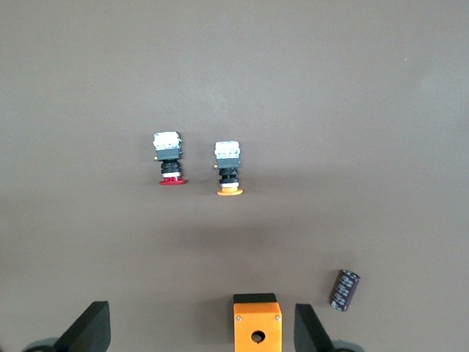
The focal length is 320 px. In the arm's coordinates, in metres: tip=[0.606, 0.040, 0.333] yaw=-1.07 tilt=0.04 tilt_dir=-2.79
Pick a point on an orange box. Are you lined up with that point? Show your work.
Orange box: pixel (256, 329)
Spot straight below the gripper: (218, 200)
Error right in the picture ≈ 0.057 m
Error up in the picture ≈ -0.191 m
Picture right, in the arm's axes = (cos(yaw), sin(yaw)) = (cos(-1.07), sin(-1.07)) = (0.480, -0.877)
Picture up, in the arm's axes = (-sin(yaw), cos(yaw)) = (0.877, 0.480)
Move = error right × picture right + error up × picture up = 0.057 × (0.480, -0.877) + (-0.191) × (0.877, 0.480) = (-0.140, -0.142) m
New position = tip + move = (0.606, 0.040) + (-0.140, -0.142) = (0.466, -0.102) m
Distance to move = √((-0.140)² + (-0.142)²) = 0.199 m
Lined up (within 0.02 m)? 0.199 ≥ 0.02, so no
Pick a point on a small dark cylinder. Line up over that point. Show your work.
Small dark cylinder: pixel (344, 291)
Spot straight below the gripper: (218, 200)
Error right in the picture ≈ 0.203 m
Error up in the picture ≈ -0.151 m
Picture right, in the arm's axes = (cos(yaw), sin(yaw)) = (cos(-1.07), sin(-1.07)) = (0.480, -0.877)
Picture up, in the arm's axes = (-sin(yaw), cos(yaw)) = (0.877, 0.480)
Move = error right × picture right + error up × picture up = 0.203 × (0.480, -0.877) + (-0.151) × (0.877, 0.480) = (-0.035, -0.251) m
New position = tip + move = (0.606, 0.040) + (-0.035, -0.251) = (0.571, -0.211) m
Distance to move = √((-0.035)² + (-0.251)²) = 0.253 m
Lined up before the move (within 0.02 m)? 0.253 ≥ 0.02, so no
